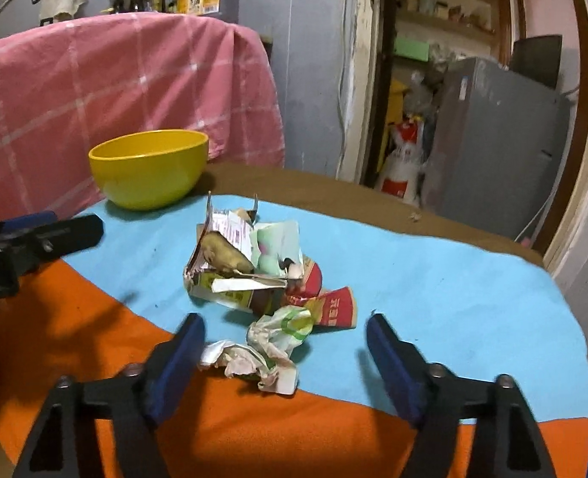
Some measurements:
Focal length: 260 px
1. Which is closer to where the photo was taken from, the spot at (456, 115) or the pink checked cloth at pixel (93, 90)?
the pink checked cloth at pixel (93, 90)
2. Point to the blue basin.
can't see any blue basin
